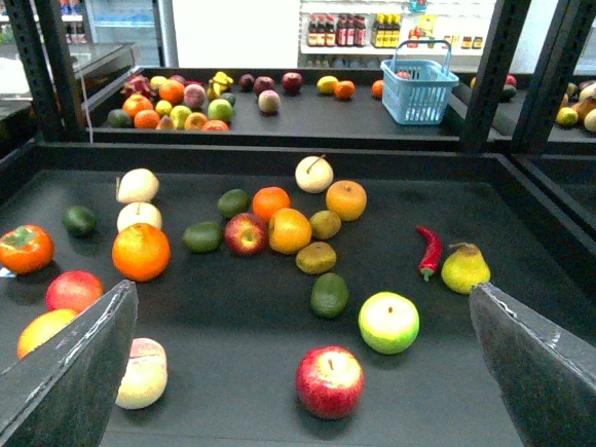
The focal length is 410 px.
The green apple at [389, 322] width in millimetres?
86

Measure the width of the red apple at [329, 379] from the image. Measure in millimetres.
79

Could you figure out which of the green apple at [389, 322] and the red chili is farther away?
red chili

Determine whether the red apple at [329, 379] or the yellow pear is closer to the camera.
red apple

